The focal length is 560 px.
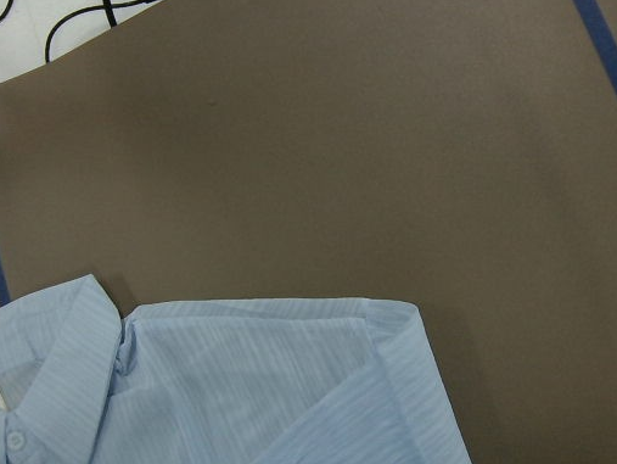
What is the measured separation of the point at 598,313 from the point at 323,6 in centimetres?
23.0

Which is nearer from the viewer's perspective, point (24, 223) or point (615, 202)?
point (615, 202)

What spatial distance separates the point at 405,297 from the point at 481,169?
0.266 feet

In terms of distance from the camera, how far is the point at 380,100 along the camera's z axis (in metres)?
0.32

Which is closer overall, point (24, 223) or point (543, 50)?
point (543, 50)

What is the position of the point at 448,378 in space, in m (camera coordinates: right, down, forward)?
(0.075, 0.078, 0.300)

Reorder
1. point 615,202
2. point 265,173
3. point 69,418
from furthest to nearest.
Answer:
1. point 69,418
2. point 265,173
3. point 615,202

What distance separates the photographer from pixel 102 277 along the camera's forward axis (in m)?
0.37

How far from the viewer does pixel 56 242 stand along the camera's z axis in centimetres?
37.8

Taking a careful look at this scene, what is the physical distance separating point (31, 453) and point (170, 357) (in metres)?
0.12

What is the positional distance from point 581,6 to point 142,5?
0.34m

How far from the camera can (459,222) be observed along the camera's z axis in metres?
0.30

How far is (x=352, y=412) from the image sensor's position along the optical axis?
1.016 ft

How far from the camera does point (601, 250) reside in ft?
0.92

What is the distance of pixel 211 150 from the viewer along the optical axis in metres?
0.35

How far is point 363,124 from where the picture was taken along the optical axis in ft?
1.06

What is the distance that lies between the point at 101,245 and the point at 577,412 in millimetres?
295

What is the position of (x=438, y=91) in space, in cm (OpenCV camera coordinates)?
(7.3, -7.8, 31.2)

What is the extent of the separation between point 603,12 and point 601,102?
4.8 centimetres

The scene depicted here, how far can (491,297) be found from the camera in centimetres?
29.6

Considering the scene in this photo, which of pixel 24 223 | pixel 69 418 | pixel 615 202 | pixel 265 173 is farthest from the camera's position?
pixel 24 223

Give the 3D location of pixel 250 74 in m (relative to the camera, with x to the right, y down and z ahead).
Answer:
(-0.036, -0.096, 0.346)

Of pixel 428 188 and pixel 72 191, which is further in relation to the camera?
pixel 72 191
